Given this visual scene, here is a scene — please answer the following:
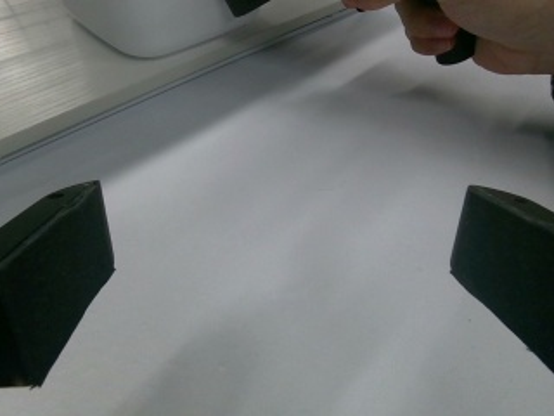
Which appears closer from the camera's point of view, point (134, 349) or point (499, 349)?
point (134, 349)

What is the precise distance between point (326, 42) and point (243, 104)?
11.2 cm

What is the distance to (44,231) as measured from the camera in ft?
0.21

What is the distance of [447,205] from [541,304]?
0.14 metres

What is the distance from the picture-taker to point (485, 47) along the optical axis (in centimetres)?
22.7

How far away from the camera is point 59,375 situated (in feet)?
0.42

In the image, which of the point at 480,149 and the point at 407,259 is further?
the point at 480,149

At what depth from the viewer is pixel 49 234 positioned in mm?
66

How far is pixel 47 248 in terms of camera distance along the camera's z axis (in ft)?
0.21

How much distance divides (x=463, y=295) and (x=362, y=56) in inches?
7.96

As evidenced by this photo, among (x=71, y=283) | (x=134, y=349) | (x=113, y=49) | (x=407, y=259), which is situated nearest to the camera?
(x=71, y=283)

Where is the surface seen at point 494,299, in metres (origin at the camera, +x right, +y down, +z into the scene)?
(0.049, 0.021, 0.088)

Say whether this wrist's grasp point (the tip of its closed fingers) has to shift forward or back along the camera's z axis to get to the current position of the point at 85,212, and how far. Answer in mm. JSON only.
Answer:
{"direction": "back", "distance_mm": 36}

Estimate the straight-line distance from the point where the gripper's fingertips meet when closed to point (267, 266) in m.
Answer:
0.06

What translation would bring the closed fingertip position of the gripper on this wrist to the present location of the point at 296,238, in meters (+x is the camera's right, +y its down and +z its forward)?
(0.005, 0.012, 0.067)

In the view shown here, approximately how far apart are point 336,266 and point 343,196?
0.142ft

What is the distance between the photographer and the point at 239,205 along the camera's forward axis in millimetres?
187

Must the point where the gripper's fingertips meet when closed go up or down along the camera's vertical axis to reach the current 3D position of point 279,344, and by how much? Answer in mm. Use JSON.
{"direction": "down", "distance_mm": 50}

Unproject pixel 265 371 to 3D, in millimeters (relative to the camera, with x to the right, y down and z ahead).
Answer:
(-4, 60, 138)

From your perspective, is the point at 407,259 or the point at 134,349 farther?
the point at 407,259

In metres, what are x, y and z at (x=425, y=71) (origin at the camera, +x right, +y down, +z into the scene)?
(0.113, -0.104, 0.294)

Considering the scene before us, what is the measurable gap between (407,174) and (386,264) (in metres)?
0.07

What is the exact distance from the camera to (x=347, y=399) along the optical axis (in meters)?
0.14

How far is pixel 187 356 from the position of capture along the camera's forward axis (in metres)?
0.14

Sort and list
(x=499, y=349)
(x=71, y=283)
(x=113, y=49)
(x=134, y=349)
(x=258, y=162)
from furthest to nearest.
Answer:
1. (x=113, y=49)
2. (x=258, y=162)
3. (x=499, y=349)
4. (x=134, y=349)
5. (x=71, y=283)

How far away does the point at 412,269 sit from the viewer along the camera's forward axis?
0.18m

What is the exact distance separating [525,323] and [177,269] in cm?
12.3
